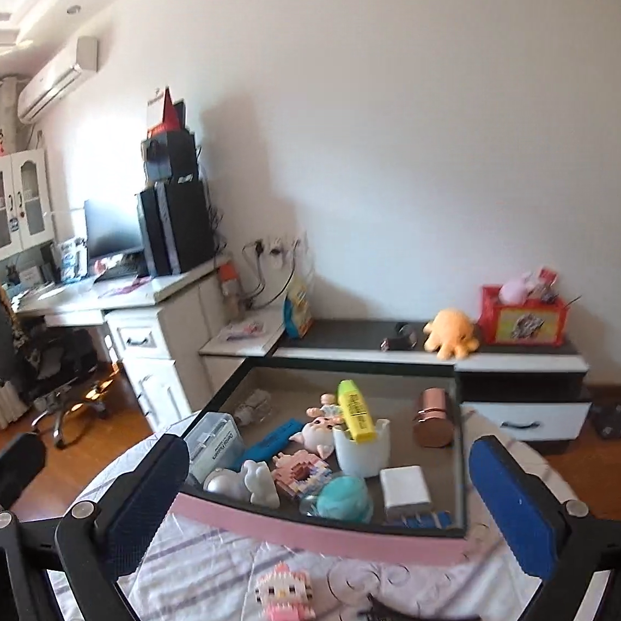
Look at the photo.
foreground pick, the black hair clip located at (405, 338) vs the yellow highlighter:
the yellow highlighter
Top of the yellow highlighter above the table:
59 millimeters
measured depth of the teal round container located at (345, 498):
260 millimeters
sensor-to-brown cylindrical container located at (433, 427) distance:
332 millimeters
